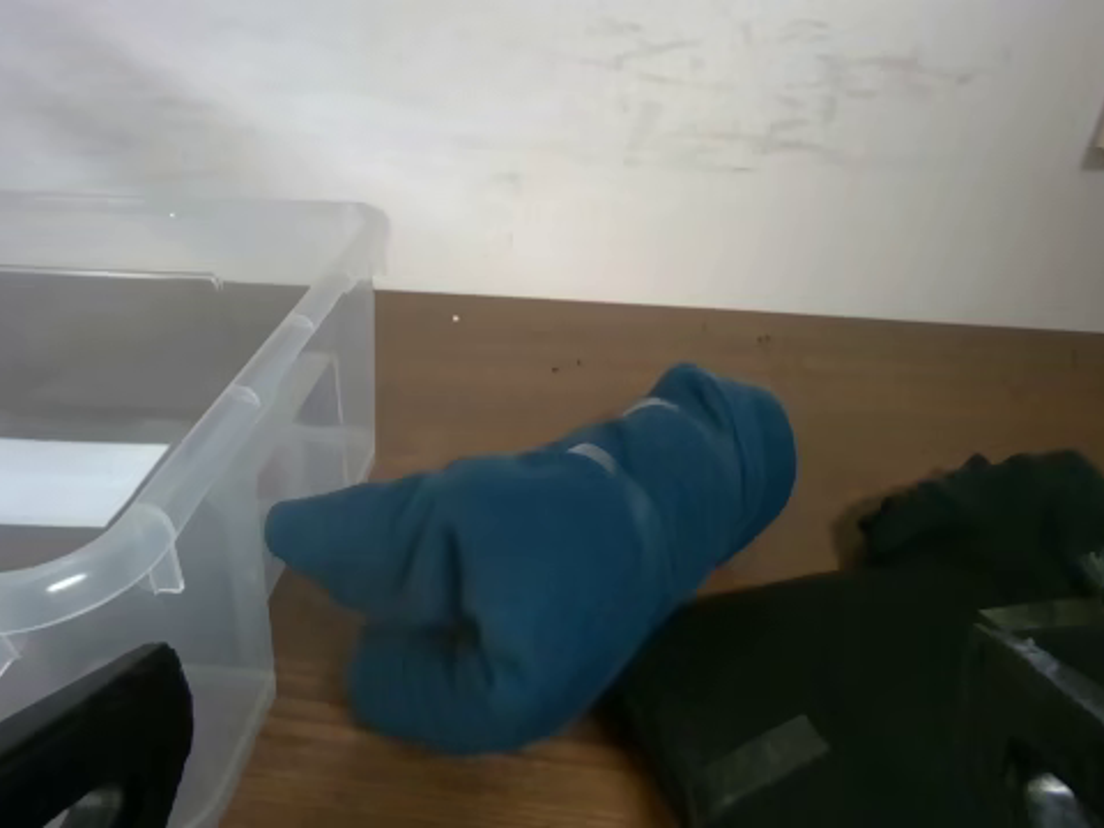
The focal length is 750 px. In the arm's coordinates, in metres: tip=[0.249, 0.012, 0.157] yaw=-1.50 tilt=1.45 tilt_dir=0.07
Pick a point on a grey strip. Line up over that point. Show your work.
Grey strip: pixel (787, 746)
Spot straight below the gripper: below the picture
Offset right in the picture ≈ 0.073 m
Offset up in the picture ≈ 0.071 m
Picture right, in the arm's axes = (cos(yaw), sin(yaw)) = (cos(-1.50), sin(-1.50)) = (0.071, -0.997)
Picture up, in the arm's axes = (-sin(yaw), cos(yaw)) = (0.997, 0.071)
Move = offset right × picture right + offset up × picture up = 0.073 × (0.071, -0.997) + 0.071 × (0.997, 0.071) = (0.076, -0.068) m
Target = tip + move = (0.249, 0.012) + (0.076, -0.068) = (0.325, -0.056) m
Length of the move = √(0.076² + (-0.068)²) = 0.102 m
Lined up before the move (within 0.02 m)? 0.102 ≥ 0.02, so no
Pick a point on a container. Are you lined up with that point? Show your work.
Container: pixel (97, 355)
Spot straight below the gripper: below the picture
Offset right in the picture ≈ -0.257 m
Offset up in the picture ≈ 0.317 m
Picture right, in the arm's axes = (cos(yaw), sin(yaw)) = (cos(-1.50), sin(-1.50)) = (0.071, -0.997)
Picture up, in the arm's axes = (-sin(yaw), cos(yaw)) = (0.997, 0.071)
Move = offset right × picture right + offset up × picture up = -0.257 × (0.071, -0.997) + 0.317 × (0.997, 0.071) = (0.298, 0.279) m
Target = tip + move = (0.249, 0.012) + (0.298, 0.279) = (0.547, 0.291) m
Length of the move = √(0.298² + 0.279²) = 0.408 m
Lined up (within 0.02 m)? 0.408 ≥ 0.02, so no
